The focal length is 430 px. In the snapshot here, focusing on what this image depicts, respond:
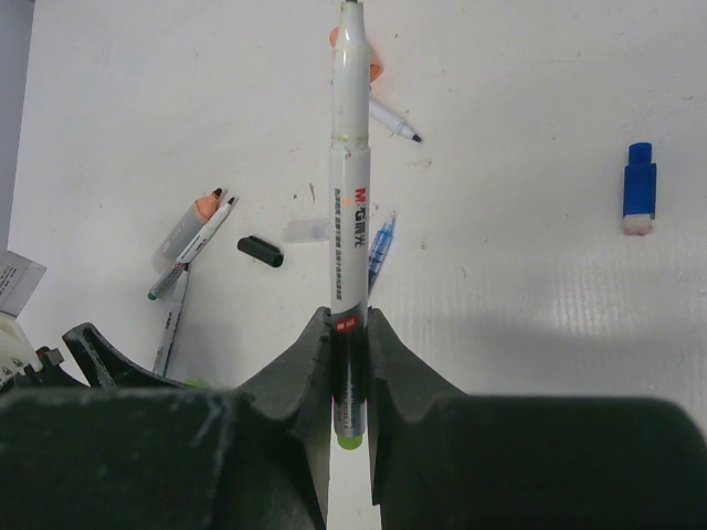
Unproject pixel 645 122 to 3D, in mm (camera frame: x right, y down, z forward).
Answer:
(134, -68, 197)

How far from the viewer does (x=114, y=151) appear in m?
0.484

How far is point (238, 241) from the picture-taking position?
0.331m

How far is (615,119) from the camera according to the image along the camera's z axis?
0.668 feet

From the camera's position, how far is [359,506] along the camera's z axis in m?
0.259

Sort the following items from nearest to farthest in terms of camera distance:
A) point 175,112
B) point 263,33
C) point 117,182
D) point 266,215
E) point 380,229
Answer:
1. point 380,229
2. point 266,215
3. point 263,33
4. point 175,112
5. point 117,182

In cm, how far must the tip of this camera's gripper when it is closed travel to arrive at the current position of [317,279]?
14.9

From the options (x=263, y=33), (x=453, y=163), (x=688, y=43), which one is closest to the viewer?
(x=688, y=43)

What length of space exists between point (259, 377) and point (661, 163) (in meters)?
0.201

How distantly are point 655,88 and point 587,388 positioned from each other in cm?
14.2

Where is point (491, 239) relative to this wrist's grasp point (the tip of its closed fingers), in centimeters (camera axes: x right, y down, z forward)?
(7.5, -3.3, 8.2)

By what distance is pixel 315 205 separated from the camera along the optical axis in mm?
305

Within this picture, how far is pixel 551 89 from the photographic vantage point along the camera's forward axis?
222 mm

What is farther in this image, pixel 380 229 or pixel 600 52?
pixel 380 229

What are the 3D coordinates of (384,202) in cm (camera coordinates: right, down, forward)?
(1.9, -4.1, 27.2)

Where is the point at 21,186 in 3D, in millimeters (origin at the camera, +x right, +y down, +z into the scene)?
(-502, -124, 640)

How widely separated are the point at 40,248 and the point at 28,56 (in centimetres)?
40.8

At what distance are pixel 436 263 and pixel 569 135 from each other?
9.4 centimetres

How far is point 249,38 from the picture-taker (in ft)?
1.209

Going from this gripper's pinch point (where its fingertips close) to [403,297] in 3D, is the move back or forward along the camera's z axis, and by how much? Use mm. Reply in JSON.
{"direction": "forward", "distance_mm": 108}

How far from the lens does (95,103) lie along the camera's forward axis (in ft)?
1.731

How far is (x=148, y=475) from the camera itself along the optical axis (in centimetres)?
3.0

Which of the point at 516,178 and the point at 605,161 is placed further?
the point at 516,178

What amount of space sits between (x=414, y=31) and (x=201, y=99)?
220 mm

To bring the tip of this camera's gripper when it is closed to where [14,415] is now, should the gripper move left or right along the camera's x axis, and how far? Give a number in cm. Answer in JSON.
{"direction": "left", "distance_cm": 2.5}

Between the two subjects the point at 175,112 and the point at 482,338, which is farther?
the point at 175,112

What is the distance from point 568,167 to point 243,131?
0.837 ft
